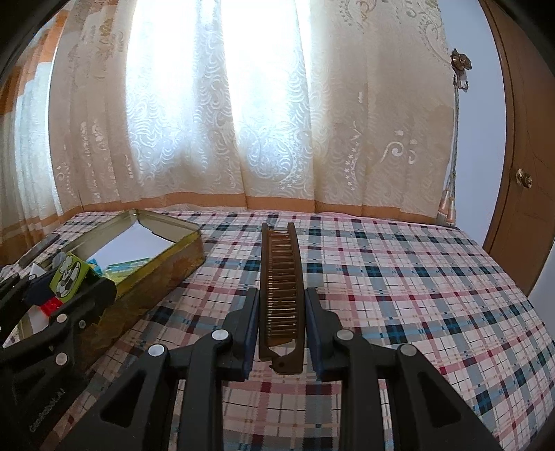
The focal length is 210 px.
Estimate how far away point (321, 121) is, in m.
0.353
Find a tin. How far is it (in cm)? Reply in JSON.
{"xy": [163, 274], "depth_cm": 21.2}
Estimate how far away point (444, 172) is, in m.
0.355
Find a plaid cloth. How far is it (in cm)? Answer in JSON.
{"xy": [399, 278], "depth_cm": 25.7}
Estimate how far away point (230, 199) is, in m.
0.454
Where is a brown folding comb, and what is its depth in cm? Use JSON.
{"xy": [280, 278], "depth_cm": 12.3}
